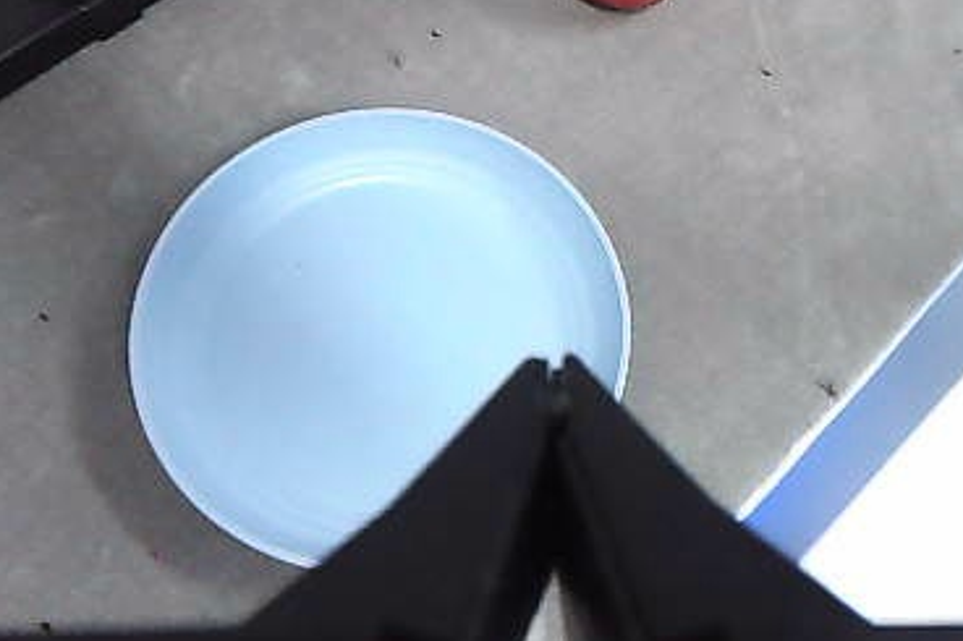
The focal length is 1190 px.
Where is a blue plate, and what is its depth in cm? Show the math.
Pixel: (365, 270)
Edge pixels: (148, 428), (574, 192)
Span in the image = √((574 − 148)² + (428 − 192)²) = 487 px
Physical span ≈ 19.6 cm
Depth = focal length × physical span / span in the image = 1190 × 19.6 / 487 = 47.9 cm
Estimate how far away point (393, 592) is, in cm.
8.2
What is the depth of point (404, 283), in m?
0.508
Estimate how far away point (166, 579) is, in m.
0.447
